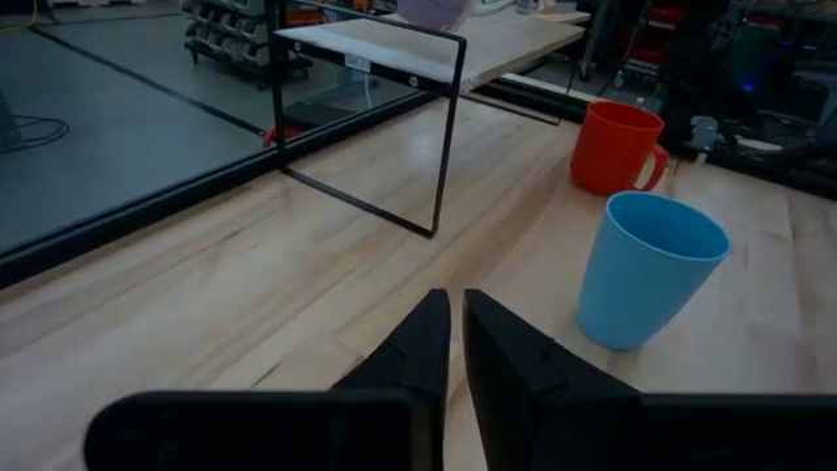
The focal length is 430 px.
With equal real widths, which would appear wider in the image: the handle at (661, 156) or the blue cup?
the blue cup
If the robot must leave behind whichever item appears nearer the bottom of the photo, which of the blue cup or the handle does it take?
the handle
If you slide a sheet of paper down over the printed photo from its top edge, which of the blue cup or the handle gets hidden first?
the handle
If the camera swivels sideways, in which direction, right or left, is the blue cup lost before it is ever centred?
left
